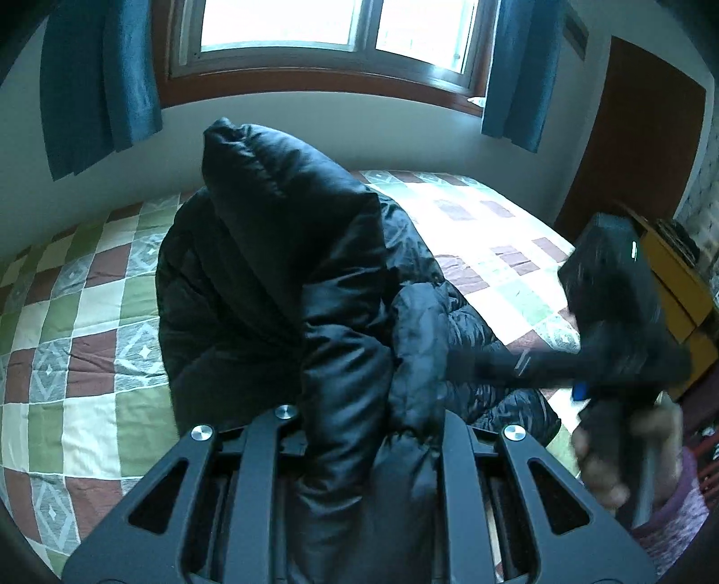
Input: closest to cam between pixel (210, 113) and pixel (511, 449)? Answer in a sentence.
Output: The closer one is pixel (511, 449).
Input: Estimate depth: pixel (352, 488). Answer in a sentence.
Output: I'd say 6.6 centimetres.
Input: How far off is pixel (585, 253) from whoever took this picture? Tell me briefly.
Output: Depth: 17.4 centimetres.
Input: How distant is pixel (294, 126) from pixel (352, 488)? Tell me briefly.
Output: Best guess: 75.1 centimetres.
Input: From this vantage point, how far off is pixel (294, 126)? Tell me briefly.
Output: Looks like 61.4 centimetres.
Input: Am I right that pixel (445, 116) is closer to the camera than pixel (340, 264), or not?
Output: no
Input: Measure the straight-line distance from pixel (340, 264) to pixel (445, 116). Tell me briefly.
Output: Close to 98.5 centimetres.
